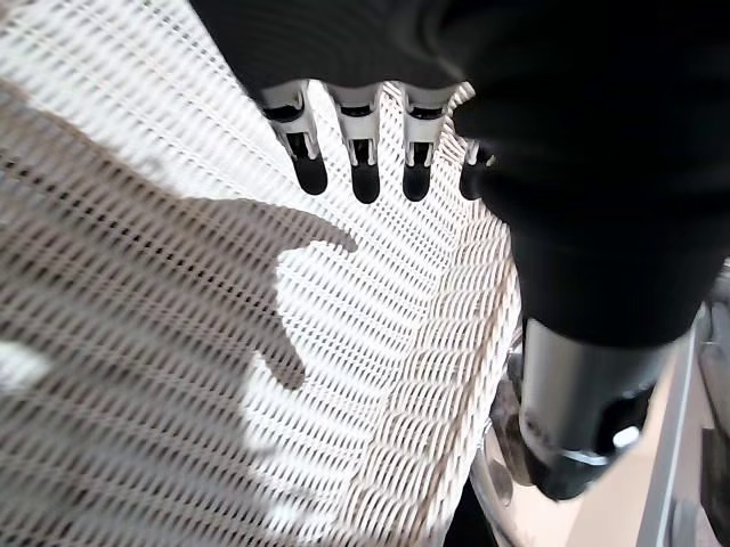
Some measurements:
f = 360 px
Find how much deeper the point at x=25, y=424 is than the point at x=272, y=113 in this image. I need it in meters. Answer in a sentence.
The depth gap between the point at x=272, y=113 and the farther point at x=25, y=424 is 0.029 meters.
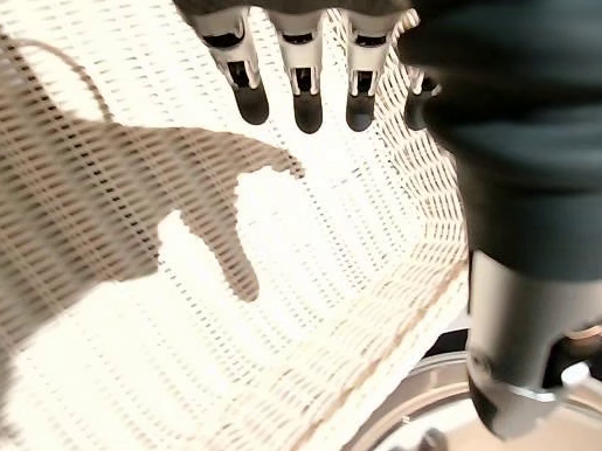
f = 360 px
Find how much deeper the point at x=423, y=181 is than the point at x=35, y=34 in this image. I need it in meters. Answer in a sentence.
The depth gap between the point at x=35, y=34 and the farther point at x=423, y=181 is 0.095 meters.
